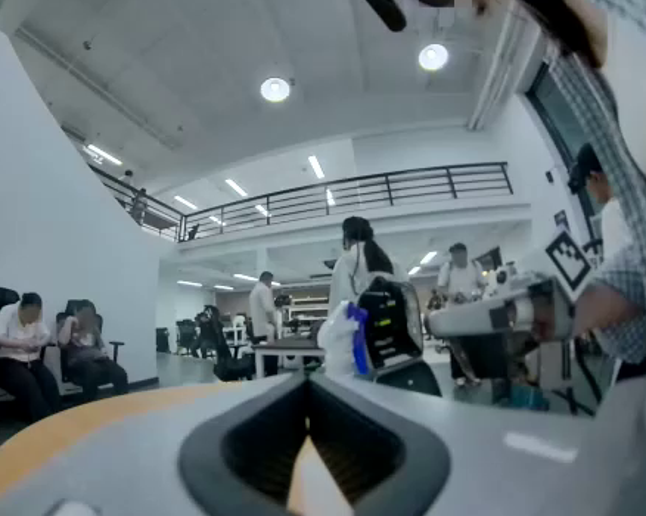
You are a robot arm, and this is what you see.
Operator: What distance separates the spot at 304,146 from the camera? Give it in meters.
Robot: About 3.607 meters.
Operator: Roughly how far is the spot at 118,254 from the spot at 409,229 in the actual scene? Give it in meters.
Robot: About 3.603 meters.
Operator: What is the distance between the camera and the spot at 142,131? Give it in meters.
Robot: About 3.124 meters.
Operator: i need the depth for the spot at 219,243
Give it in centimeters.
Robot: About 352.6 centimeters.
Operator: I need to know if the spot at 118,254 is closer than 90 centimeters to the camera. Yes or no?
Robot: No.
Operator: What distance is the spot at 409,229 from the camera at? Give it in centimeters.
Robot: About 307.2 centimeters.
